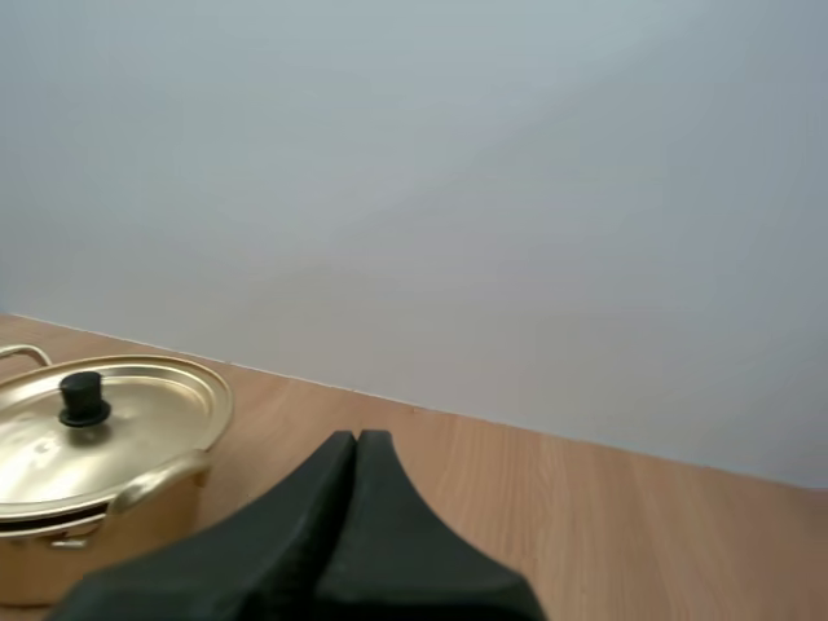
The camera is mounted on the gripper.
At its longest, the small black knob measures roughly 3.2 centimeters.
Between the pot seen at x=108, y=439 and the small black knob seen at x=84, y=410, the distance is 2.7 centimeters.
